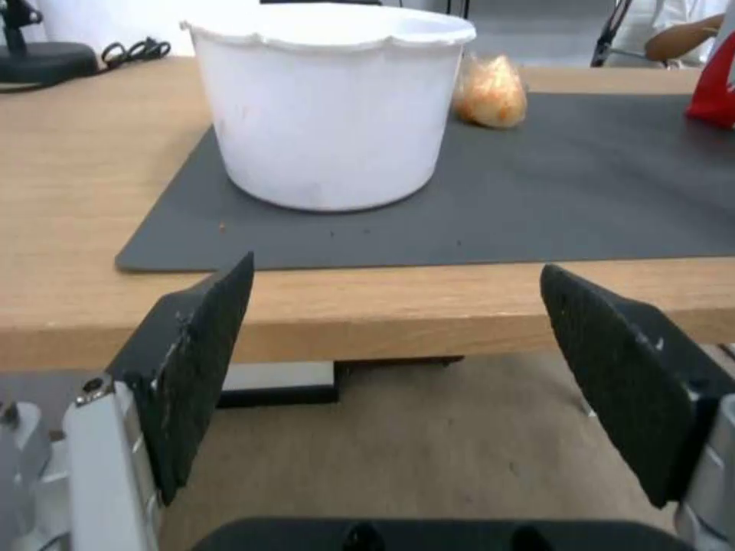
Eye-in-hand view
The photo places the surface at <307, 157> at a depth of 10.0 in.
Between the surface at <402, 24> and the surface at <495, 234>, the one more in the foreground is the surface at <495, 234>.
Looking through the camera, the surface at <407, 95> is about 9.7 in away.
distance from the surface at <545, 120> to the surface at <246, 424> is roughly 38.8 in
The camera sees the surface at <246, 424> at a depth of 43.4 in.
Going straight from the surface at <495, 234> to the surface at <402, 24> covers 8.1 in.
